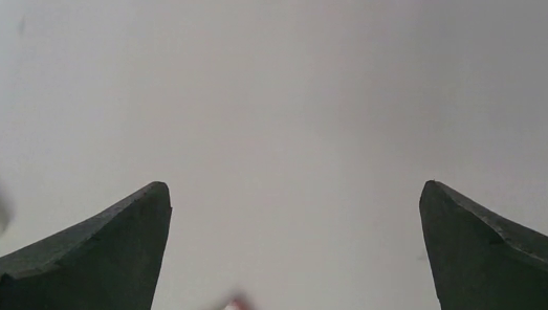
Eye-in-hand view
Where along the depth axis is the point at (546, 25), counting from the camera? Approx. 27 centimetres
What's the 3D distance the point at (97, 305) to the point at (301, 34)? Approx. 27 centimetres
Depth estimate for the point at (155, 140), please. Approx. 36 centimetres
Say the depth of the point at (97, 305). Approx. 10 centimetres
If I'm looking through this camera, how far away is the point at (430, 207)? Approx. 14 centimetres
